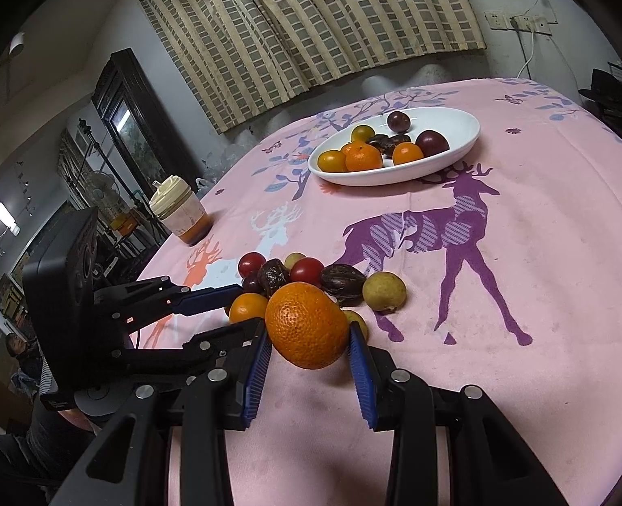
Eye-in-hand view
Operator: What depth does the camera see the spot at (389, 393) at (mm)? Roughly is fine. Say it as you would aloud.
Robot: Seventy millimetres
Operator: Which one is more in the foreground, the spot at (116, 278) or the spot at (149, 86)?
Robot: The spot at (149, 86)
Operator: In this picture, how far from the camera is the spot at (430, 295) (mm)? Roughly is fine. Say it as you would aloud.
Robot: One hundred fifty-five millimetres
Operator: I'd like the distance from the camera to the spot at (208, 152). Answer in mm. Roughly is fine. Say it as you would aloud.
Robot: One thousand four hundred eighty-two millimetres
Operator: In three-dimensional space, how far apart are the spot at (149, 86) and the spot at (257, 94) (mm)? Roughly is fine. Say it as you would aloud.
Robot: Eight hundred seventy-six millimetres
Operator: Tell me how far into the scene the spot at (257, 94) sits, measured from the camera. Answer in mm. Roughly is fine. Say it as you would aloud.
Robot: One thousand seventy-eight millimetres
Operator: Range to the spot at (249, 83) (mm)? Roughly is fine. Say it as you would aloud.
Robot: One thousand thirty-three millimetres
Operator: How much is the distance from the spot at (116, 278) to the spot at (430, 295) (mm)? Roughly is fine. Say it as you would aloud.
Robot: Four thousand fifty-four millimetres
